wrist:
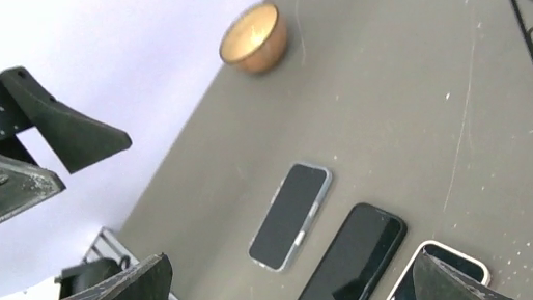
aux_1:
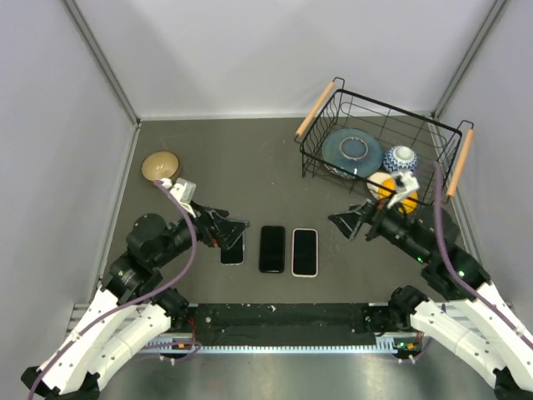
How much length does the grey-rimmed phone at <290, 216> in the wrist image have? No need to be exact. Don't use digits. fifteen centimetres
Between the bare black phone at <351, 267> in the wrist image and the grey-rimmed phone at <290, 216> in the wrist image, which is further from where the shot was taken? the grey-rimmed phone
